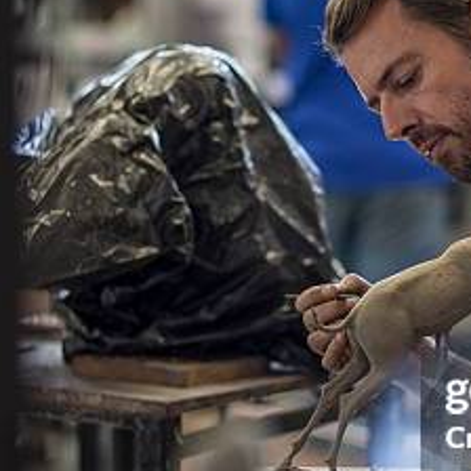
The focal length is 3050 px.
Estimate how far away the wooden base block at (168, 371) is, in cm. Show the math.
Endpoints: (70, 369), (267, 373)
Physical span ~ 22.2 cm
Apparent span = sqrt((267 - 70)**2 + (373 - 369)**2) = 197 px
Distance from the camera = focal length * physical span / apparent span = 3050 * 22.2 / 197 = 343.7 cm
